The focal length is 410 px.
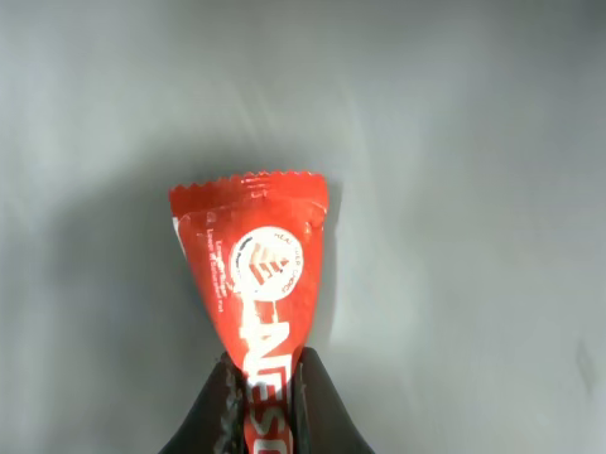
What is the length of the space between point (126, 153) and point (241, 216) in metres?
0.051

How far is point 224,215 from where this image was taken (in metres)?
0.086

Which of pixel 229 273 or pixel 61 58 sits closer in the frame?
pixel 229 273

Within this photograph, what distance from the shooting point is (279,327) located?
83 mm

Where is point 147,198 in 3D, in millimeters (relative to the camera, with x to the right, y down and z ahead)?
(-45, -8, 116)

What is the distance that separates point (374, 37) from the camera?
123mm

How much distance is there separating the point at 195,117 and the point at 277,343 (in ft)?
0.230

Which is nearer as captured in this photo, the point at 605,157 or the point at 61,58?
the point at 61,58

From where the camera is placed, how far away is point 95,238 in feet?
0.376

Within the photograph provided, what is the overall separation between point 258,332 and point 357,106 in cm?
7.6

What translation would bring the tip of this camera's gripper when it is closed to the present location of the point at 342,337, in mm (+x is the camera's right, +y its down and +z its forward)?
(20, 1, 36)

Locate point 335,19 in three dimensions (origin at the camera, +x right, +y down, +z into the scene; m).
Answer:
(0.009, -0.061, 0.121)

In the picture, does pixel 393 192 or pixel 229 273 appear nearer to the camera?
pixel 229 273

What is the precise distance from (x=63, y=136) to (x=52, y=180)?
1.3cm

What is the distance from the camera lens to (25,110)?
0.358 ft

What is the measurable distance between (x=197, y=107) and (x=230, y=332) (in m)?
0.067

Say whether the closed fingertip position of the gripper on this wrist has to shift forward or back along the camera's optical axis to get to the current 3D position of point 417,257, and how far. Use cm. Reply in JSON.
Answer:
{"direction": "forward", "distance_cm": 3.7}

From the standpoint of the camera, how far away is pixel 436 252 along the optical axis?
13.3 cm

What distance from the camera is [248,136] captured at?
0.393 ft

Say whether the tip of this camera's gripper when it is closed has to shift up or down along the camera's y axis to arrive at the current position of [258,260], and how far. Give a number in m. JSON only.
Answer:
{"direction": "up", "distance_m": 0.027}

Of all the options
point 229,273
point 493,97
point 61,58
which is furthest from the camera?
point 493,97

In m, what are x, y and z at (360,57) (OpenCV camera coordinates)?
(0.017, -0.050, 0.123)

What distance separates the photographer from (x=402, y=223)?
0.427ft

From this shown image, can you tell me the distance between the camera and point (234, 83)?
118 millimetres

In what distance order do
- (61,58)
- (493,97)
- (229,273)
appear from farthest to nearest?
(493,97)
(61,58)
(229,273)

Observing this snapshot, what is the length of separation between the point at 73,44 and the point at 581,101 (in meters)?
0.155

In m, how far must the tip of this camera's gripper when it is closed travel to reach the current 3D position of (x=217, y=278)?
0.027
